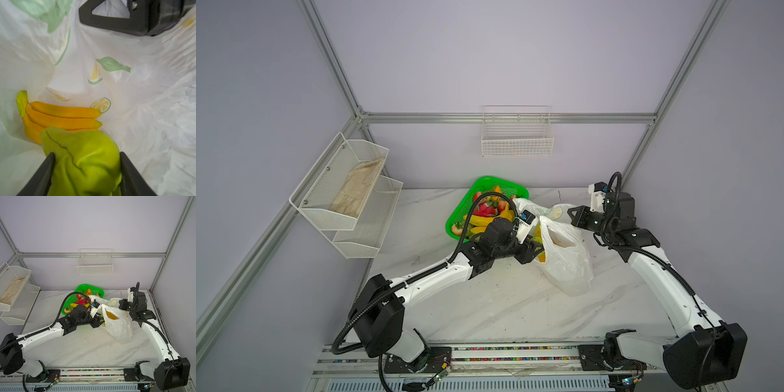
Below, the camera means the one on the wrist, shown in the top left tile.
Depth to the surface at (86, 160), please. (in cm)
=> 7.6 centimeters
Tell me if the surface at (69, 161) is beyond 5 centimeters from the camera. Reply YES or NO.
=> YES
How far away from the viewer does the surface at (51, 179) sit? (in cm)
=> 7.8 centimeters
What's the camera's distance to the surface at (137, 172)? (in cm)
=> 7.4 centimeters
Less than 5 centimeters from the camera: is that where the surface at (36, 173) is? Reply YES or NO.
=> NO
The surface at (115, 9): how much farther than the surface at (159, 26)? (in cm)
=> 2.4 centimeters
